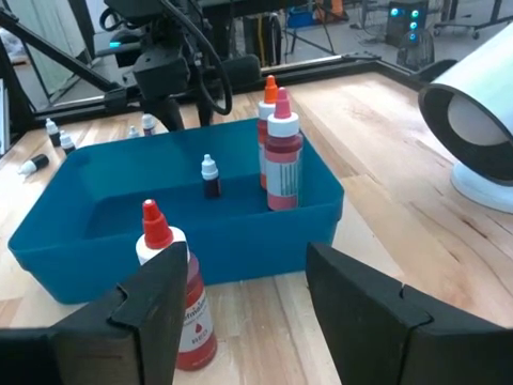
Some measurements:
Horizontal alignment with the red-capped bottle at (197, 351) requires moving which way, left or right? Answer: left
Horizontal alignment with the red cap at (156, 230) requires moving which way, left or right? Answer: left
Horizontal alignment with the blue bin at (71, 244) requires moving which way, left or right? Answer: left
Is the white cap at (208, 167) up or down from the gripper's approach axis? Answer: down
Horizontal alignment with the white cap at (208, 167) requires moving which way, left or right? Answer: left
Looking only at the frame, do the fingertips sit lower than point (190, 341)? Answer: no
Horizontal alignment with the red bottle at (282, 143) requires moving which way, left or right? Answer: right
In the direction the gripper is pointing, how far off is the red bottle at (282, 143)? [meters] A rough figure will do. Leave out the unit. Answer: 0.21
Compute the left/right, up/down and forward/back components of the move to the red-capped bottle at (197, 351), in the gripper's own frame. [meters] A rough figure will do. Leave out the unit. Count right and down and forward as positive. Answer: [-0.02, 0.11, 0.07]
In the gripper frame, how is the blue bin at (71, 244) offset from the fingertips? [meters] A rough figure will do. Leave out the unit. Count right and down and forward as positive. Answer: [-0.11, 0.06, 0.12]
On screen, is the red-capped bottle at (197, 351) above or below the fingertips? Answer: below
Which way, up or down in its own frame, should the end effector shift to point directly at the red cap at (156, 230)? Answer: down
